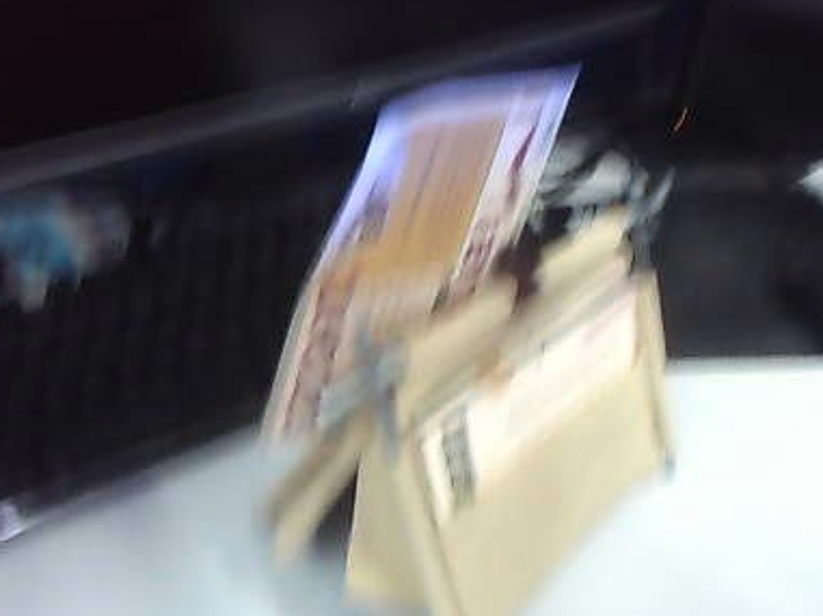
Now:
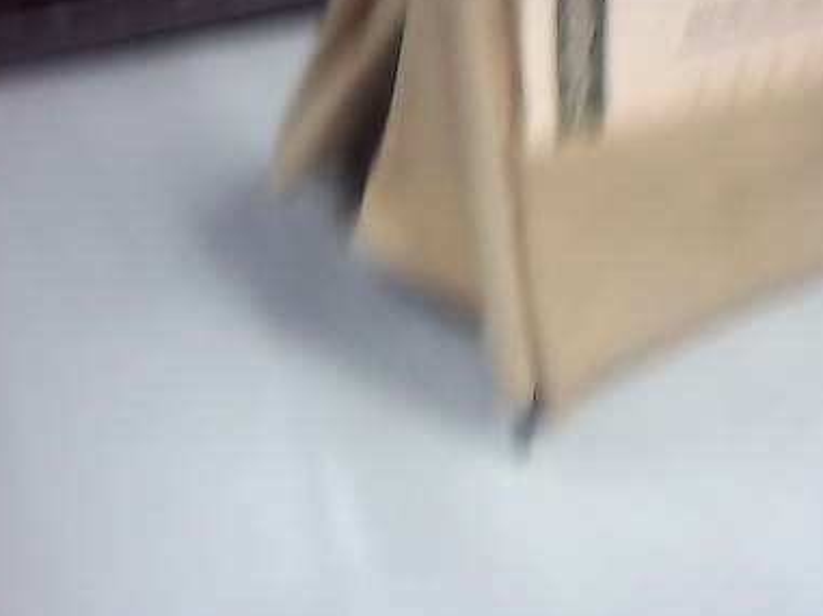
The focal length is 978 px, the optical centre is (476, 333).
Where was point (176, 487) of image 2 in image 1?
out of view
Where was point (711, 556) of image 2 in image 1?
out of view
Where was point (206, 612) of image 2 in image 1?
out of view
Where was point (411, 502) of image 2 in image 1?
out of view
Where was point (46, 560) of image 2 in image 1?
out of view
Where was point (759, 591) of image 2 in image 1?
out of view
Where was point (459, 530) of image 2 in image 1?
out of view
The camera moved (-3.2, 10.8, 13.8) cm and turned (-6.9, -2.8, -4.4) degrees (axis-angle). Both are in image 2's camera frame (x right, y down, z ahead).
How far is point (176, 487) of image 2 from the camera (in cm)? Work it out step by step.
In image 1: out of view, so can't triangulate
Depth by eye ≈ 23.8 cm
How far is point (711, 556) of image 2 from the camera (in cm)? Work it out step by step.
In image 1: out of view, so can't triangulate
Depth by eye ≈ 25.0 cm
